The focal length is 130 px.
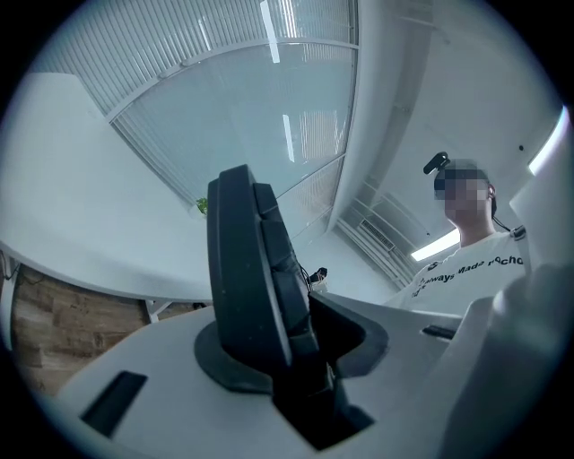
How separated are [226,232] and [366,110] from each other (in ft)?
5.58

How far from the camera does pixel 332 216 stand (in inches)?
102.61

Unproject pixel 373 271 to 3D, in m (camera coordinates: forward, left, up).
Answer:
(2.814, -2.039, -1.038)

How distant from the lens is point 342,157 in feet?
4.47

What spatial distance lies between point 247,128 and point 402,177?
7.719 feet

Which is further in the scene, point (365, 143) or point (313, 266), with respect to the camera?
point (313, 266)

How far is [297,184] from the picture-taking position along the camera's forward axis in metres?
1.28

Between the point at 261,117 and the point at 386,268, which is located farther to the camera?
the point at 386,268

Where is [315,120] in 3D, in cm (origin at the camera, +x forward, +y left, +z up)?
(85.7, -21.0, 81.2)

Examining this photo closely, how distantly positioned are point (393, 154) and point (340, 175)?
105.5 centimetres

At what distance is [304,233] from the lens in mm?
2343

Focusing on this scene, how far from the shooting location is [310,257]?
3016mm

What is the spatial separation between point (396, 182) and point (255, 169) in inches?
91.41

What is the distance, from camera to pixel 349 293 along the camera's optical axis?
2693mm

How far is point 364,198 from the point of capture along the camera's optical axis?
267.5 centimetres

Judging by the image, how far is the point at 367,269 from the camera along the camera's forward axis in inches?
111.99

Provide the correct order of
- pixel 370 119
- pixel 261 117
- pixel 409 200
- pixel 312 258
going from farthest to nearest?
pixel 312 258 → pixel 409 200 → pixel 370 119 → pixel 261 117
